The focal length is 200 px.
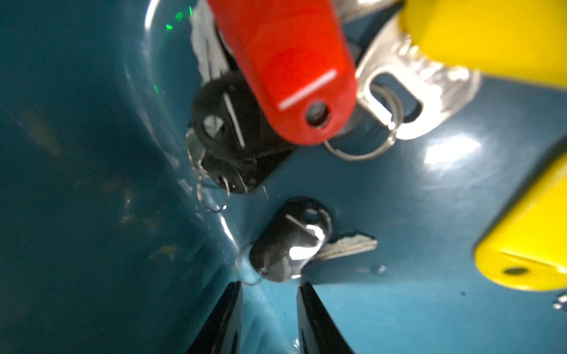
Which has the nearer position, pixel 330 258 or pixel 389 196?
pixel 389 196

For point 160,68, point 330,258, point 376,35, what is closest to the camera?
point 376,35

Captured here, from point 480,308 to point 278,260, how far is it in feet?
0.256

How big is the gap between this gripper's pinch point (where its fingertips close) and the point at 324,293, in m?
0.026

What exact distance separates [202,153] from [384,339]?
127mm

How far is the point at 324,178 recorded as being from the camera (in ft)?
0.225

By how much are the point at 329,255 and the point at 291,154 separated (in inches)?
1.83

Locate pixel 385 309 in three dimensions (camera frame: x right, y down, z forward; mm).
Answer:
(52, 58, 93)

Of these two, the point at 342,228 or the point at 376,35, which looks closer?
the point at 376,35

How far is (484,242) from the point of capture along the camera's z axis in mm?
61

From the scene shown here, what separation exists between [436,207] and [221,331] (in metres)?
0.077

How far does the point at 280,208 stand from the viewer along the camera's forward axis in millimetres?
82

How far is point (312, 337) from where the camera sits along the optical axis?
0.218ft

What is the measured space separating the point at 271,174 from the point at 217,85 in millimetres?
33

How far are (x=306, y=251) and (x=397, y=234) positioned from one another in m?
0.033

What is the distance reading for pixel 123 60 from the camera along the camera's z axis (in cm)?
6.6

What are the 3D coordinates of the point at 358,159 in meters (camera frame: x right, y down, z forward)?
(0.026, -0.005, 0.061)

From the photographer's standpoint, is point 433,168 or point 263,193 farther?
point 263,193

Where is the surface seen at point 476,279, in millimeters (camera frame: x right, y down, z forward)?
(70, 33, 69)

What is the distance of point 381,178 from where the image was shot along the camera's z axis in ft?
0.203

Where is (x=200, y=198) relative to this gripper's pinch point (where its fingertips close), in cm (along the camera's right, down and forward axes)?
(-3.6, -4.1, 0.0)

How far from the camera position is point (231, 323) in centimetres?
7.5

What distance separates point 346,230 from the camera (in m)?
0.077

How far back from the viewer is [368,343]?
0.366 feet

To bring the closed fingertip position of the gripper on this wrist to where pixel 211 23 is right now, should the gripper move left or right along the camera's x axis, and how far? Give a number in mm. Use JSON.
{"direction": "left", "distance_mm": 18}

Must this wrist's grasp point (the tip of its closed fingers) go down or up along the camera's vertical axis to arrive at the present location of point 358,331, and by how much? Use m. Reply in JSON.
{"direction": "down", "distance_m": 0.029}

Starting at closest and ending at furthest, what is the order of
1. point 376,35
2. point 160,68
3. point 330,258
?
1. point 376,35
2. point 160,68
3. point 330,258
